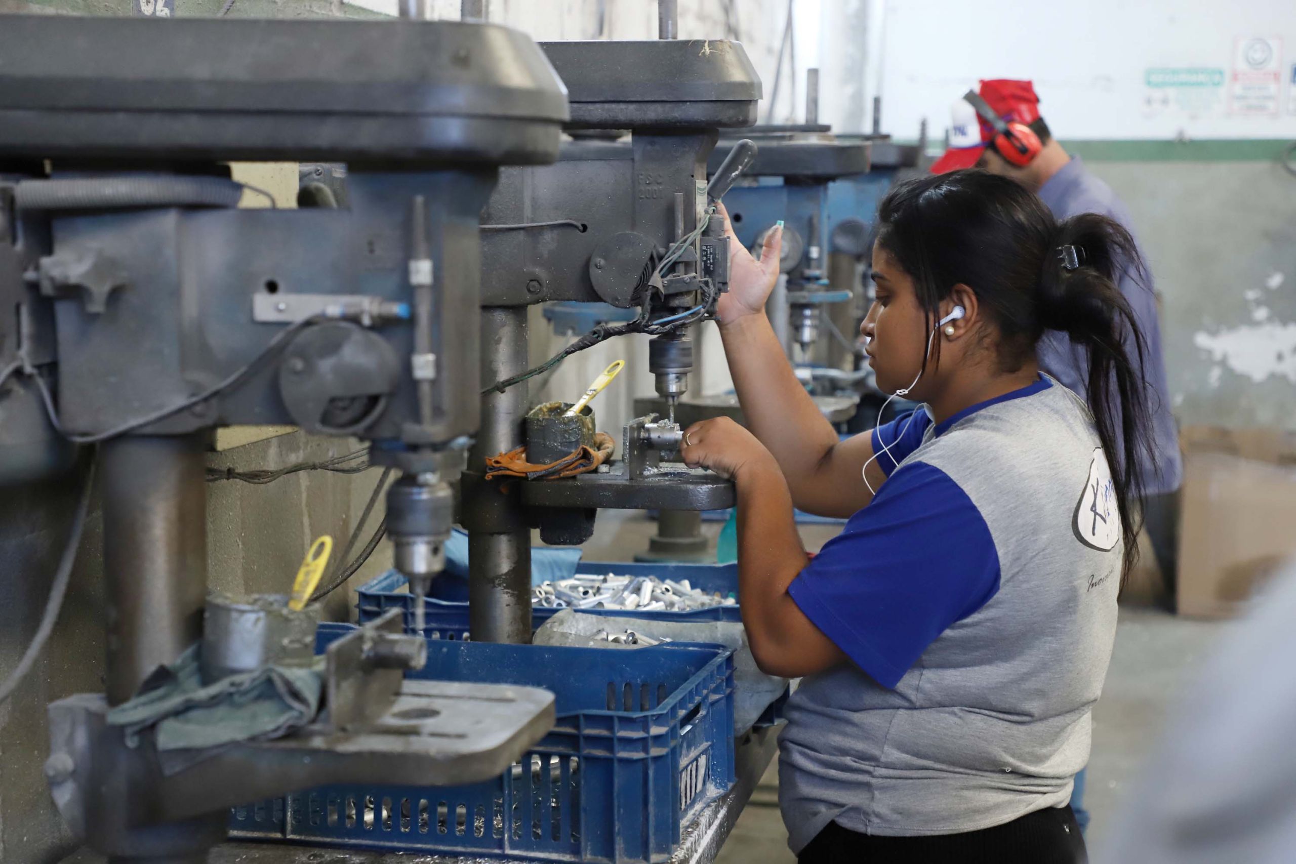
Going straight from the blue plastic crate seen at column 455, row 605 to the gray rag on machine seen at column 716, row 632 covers 0.36 metres.
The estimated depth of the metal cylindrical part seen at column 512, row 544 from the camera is 2.61 metres.
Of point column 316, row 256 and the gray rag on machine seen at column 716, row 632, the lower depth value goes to point column 316, row 256.
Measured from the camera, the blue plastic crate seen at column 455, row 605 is 2.78 metres away.
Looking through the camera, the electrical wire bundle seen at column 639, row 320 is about 2.50 metres away.
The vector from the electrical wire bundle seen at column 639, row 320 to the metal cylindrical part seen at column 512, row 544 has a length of 0.34 metres.
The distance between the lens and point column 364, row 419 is 1.93 metres.
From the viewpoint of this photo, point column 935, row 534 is 2.35 metres away.
